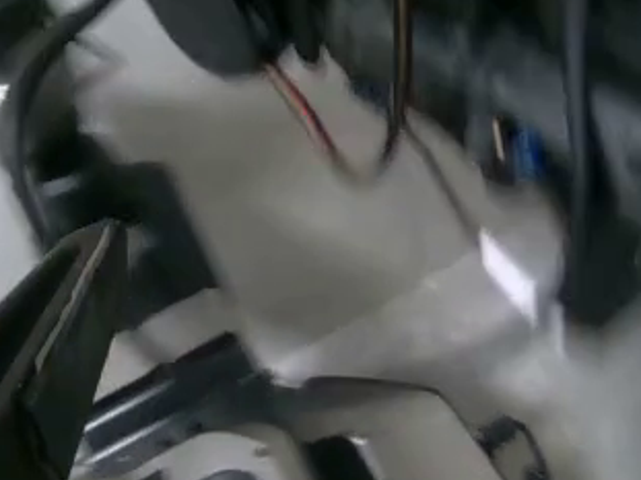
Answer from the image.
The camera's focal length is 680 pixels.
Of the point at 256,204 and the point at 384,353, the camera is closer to the point at 256,204.
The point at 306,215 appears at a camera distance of 934 millimeters.
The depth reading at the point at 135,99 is 747 millimeters.
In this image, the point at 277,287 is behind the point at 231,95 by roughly 227 millimeters.
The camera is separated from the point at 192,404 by 492 millimeters.
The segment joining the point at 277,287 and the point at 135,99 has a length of 374 millimeters.
